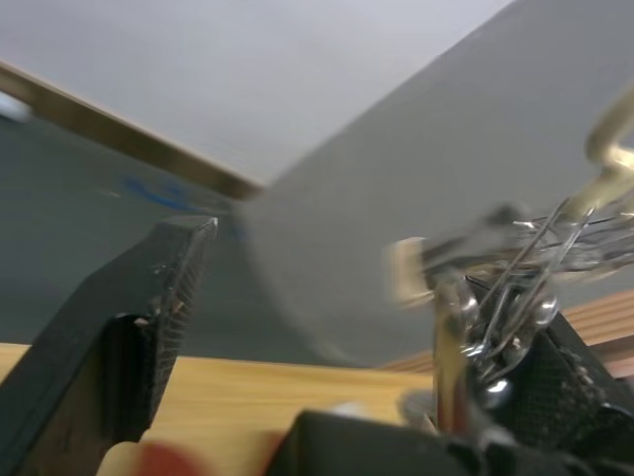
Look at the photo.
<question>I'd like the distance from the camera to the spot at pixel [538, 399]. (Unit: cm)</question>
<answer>6.8 cm</answer>
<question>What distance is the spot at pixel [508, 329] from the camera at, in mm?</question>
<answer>74 mm</answer>
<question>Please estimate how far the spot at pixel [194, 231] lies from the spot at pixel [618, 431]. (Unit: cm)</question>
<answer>7.9 cm</answer>
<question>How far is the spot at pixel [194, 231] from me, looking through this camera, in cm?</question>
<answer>8.5 cm</answer>
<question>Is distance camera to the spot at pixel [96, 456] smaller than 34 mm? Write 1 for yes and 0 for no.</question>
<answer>0</answer>
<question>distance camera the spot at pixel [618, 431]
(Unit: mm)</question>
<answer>61 mm</answer>
